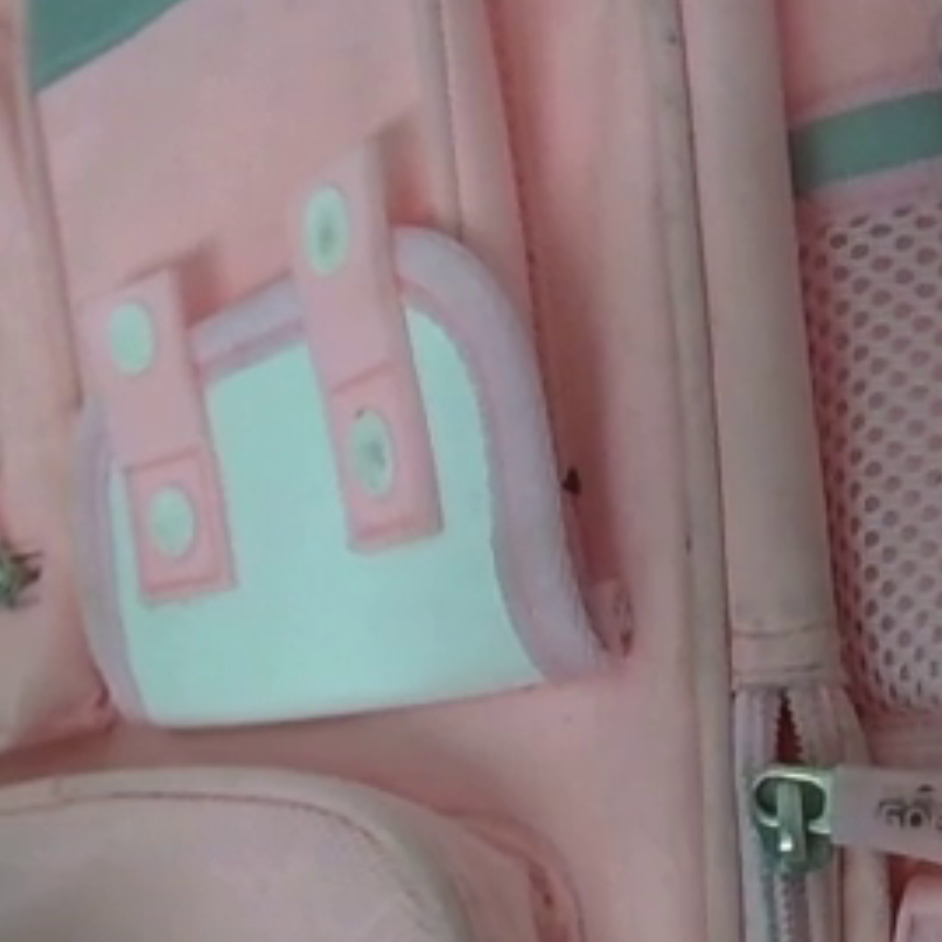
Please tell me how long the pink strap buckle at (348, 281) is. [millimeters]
58 mm
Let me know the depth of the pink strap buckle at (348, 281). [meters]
0.206 m
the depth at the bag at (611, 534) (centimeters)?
19.0 cm
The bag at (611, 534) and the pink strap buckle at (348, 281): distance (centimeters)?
5.7 cm
